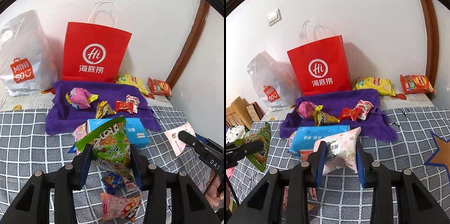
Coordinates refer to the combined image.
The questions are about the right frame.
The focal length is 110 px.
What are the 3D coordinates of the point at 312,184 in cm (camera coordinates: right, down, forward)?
(-1.9, 5.3, 6.2)

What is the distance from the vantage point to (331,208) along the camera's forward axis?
159 mm

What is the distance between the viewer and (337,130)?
0.263m

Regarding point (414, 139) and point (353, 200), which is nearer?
point (353, 200)

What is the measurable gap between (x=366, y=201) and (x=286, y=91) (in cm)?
51.7

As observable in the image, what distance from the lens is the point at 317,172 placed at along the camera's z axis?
70 mm

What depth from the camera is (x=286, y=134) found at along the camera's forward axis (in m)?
0.344

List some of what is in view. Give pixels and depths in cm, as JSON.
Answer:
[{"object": "green packet", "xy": [260, 138], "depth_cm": 14.7}, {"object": "blue tissue pack", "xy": [317, 136], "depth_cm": 25.9}, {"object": "pale pink pastry packet", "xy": [340, 148], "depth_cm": 10.3}, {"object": "red paper bag", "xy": [319, 68], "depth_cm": 40.9}]

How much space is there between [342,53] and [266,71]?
1.095 feet

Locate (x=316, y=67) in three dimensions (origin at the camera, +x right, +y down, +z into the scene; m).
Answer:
(-0.090, -0.186, 0.405)

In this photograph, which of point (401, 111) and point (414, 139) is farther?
point (401, 111)

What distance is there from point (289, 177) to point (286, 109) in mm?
509

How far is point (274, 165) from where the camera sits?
269mm

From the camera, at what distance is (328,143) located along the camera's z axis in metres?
0.117

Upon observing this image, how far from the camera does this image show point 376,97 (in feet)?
1.231

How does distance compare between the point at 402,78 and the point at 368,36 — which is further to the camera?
the point at 402,78

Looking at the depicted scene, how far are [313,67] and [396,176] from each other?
1.457 feet

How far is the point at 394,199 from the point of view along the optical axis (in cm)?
14.4
